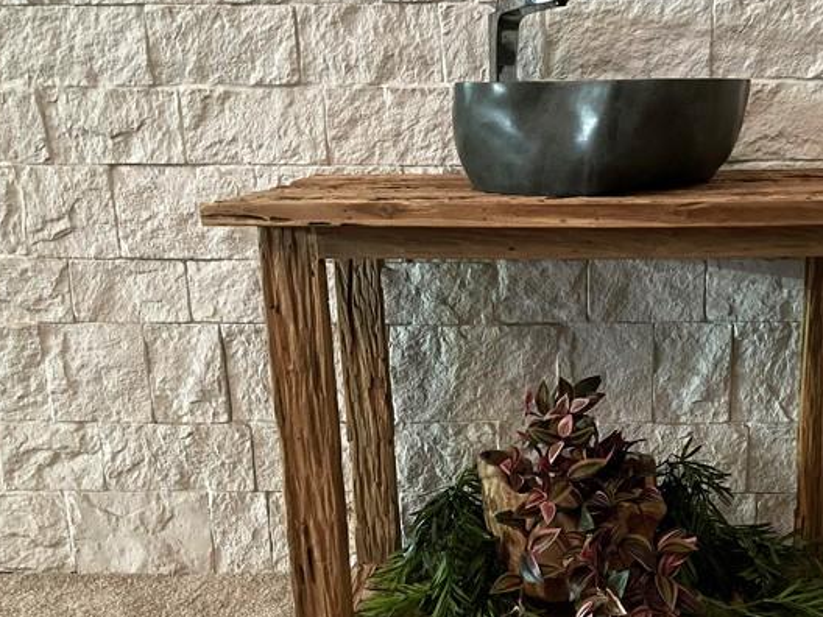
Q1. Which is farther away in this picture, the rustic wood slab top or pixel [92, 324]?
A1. Pixel [92, 324]

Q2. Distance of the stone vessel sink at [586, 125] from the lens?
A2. About 1.69 m

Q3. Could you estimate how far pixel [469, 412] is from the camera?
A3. About 2.21 m

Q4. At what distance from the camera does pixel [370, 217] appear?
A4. About 1.67 m

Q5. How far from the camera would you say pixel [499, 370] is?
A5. About 2.19 m

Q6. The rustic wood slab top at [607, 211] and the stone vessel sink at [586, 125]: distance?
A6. About 0.12 m

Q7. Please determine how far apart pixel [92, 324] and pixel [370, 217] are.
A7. About 0.75 m

